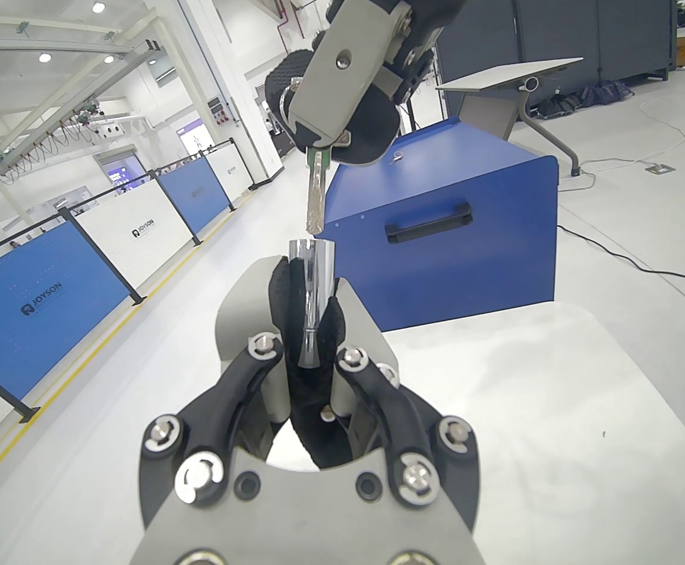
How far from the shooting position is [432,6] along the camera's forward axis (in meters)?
0.100

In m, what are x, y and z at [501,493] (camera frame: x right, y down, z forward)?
(0.170, 0.223, 0.301)

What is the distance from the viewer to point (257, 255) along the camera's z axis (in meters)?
2.825

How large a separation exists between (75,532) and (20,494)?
73.0 centimetres

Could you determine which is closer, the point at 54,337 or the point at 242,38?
the point at 54,337

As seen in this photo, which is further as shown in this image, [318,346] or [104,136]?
[104,136]

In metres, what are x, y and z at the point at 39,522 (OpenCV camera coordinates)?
(-1.474, 1.184, 1.074)

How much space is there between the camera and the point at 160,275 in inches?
132.13

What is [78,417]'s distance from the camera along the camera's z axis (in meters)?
1.662

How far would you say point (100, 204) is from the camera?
2708 mm

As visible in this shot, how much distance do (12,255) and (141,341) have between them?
4.291ft

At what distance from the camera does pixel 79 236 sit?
2486 mm

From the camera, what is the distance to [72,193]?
172.42 inches

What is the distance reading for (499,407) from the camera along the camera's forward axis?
37.9cm

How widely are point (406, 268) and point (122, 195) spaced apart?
3.738 meters

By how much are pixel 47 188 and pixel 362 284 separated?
6376 mm

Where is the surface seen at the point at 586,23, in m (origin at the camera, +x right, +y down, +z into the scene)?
(2.672, -2.808, 2.984)

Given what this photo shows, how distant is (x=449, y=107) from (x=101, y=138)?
5.970 metres

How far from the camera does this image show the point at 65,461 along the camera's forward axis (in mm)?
1359

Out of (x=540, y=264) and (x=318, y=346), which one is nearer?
(x=318, y=346)

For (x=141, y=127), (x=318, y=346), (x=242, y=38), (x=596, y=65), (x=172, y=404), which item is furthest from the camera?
(x=242, y=38)

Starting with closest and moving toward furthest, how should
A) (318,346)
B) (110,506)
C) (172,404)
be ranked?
(318,346) → (110,506) → (172,404)

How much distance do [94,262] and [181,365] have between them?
1861 millimetres
